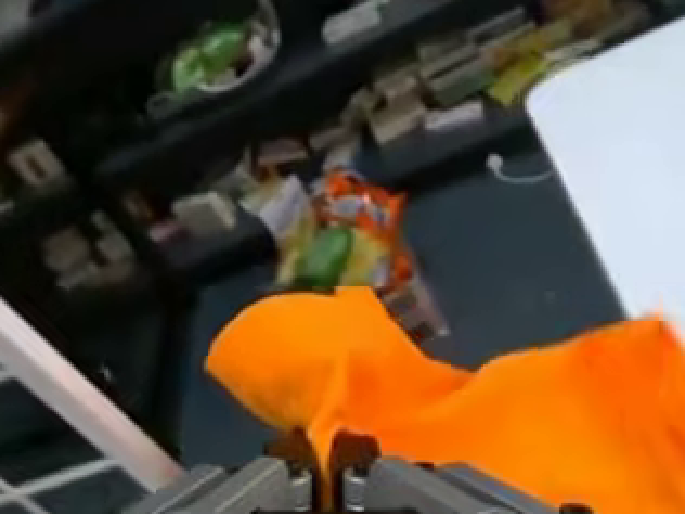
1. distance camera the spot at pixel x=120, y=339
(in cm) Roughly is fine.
Around 200 cm.
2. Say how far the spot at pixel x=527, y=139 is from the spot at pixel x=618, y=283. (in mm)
It comes to 1429 mm.
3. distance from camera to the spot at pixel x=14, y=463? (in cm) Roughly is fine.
That's 169 cm.
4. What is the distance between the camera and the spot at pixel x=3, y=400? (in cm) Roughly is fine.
Around 192 cm.
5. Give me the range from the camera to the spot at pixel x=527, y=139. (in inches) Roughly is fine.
Roughly 71 in from the viewpoint.
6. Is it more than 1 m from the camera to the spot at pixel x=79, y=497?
Yes
